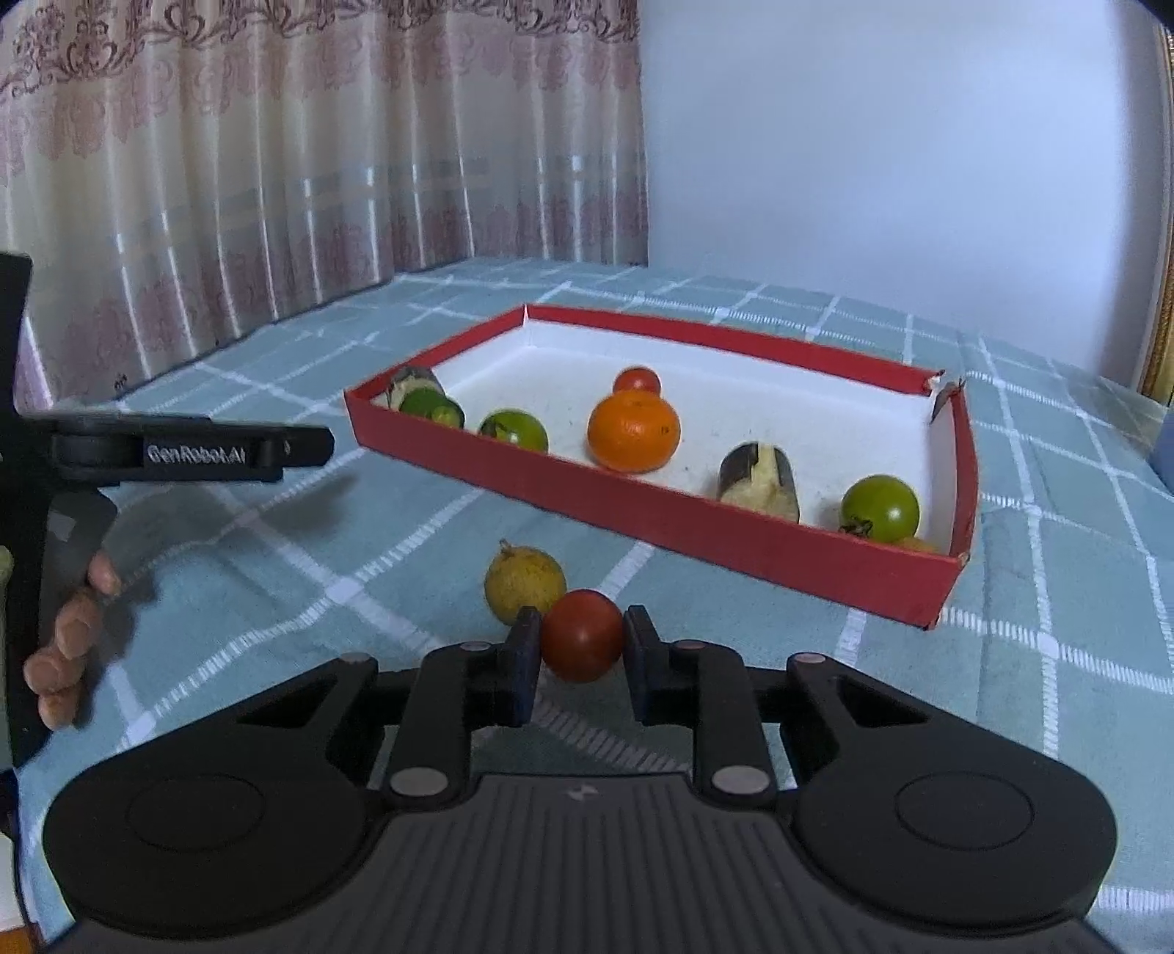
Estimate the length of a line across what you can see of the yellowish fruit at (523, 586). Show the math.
Real size ≈ 2.8 cm
Edge pixels: (506, 623), (541, 551)
Size in pixels = √((541 - 506)² + (623 - 551)²) = 80 px
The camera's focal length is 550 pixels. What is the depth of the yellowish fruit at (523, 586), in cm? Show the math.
Depth = focal length × real size / size in pixels = 550 × 2.8 / 80 = 19.2 cm
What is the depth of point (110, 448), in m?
0.12
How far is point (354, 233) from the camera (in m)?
0.92
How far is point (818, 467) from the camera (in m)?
0.27
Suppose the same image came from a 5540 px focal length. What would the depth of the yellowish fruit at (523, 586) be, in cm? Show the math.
Depth = focal length × real size / size in pixels = 5540 × 2.8 / 80 = 193.9 cm
